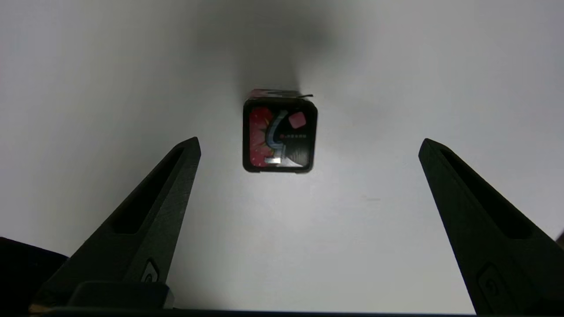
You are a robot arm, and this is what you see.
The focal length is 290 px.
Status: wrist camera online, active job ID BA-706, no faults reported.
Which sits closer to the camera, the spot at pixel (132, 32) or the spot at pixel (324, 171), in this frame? The spot at pixel (132, 32).
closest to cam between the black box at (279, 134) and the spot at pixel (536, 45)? The black box at (279, 134).
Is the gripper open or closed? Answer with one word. Open
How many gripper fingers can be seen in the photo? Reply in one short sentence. There are two gripper fingers in view.
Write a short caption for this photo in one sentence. A small dark box with a colourful front sits on a pale surface between two black gripper fingers.
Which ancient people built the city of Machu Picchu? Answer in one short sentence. Machu Picchu was built by the Inca.
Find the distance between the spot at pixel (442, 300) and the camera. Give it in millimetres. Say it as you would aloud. Three hundred twenty-one millimetres.
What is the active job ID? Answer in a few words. Job ID BA-706
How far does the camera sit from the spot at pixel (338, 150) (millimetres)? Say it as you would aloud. Two hundred fifty-nine millimetres.
